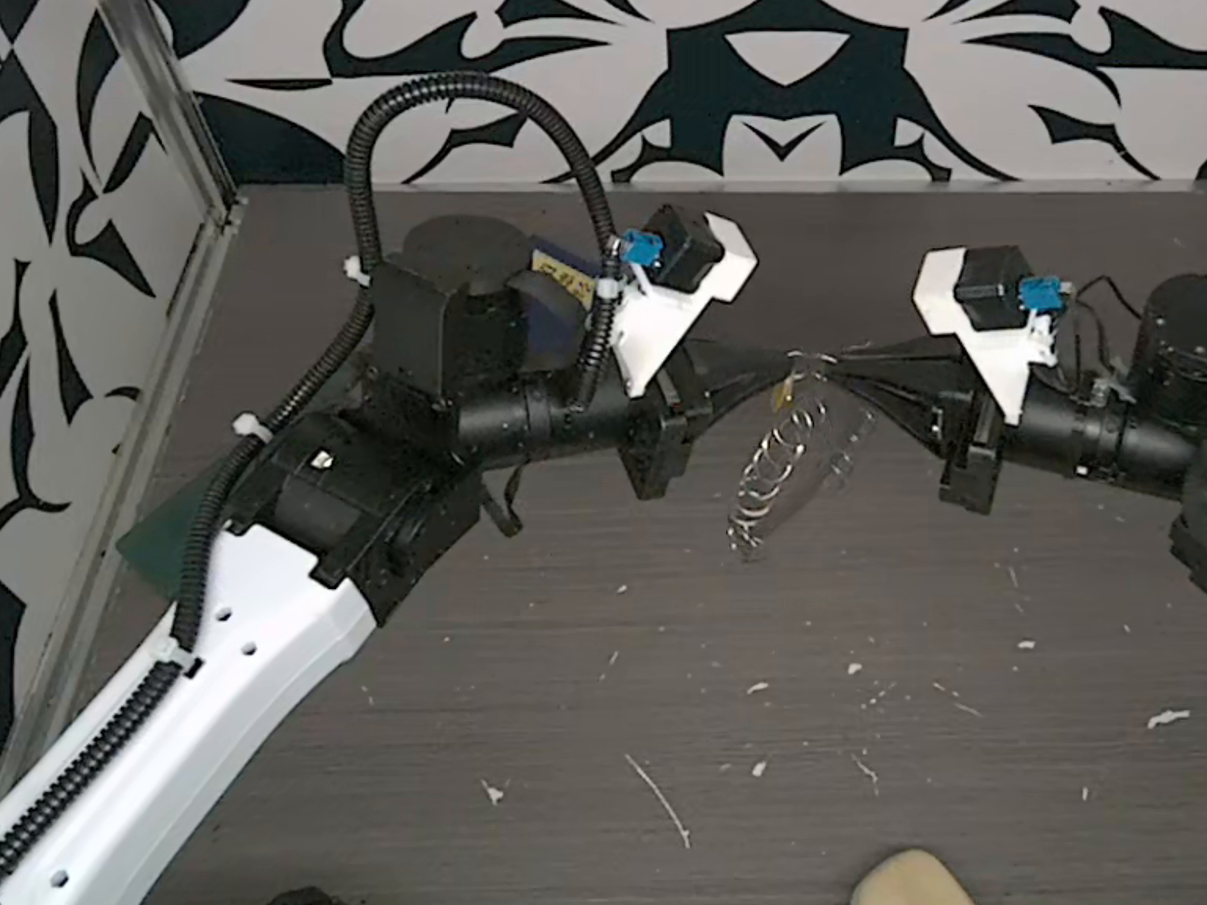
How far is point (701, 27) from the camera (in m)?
1.127
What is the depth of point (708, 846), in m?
0.833
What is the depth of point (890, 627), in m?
0.930
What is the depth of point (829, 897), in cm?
81.0
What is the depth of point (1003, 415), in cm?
58.3
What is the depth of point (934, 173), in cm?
126.4
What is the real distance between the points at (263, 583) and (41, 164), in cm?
68.5
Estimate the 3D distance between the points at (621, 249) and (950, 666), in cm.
52.4
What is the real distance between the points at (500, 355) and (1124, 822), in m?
0.598
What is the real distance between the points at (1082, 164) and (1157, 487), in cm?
73.1
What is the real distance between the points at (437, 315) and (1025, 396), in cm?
29.0
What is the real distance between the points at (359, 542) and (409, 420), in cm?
6.9
